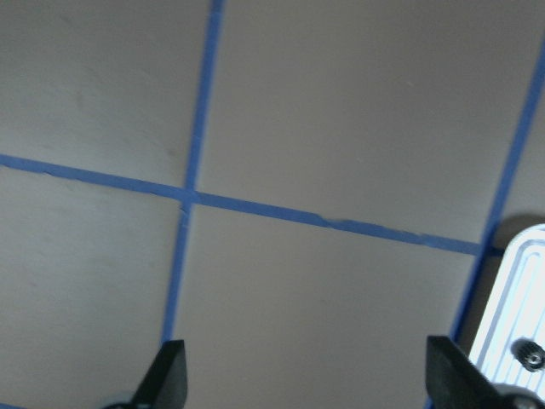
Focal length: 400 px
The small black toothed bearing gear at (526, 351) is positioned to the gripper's right.
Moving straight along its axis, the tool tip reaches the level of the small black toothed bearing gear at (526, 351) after 16 centimetres.
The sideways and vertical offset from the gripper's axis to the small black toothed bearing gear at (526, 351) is 20 centimetres to the right and 8 centimetres down.
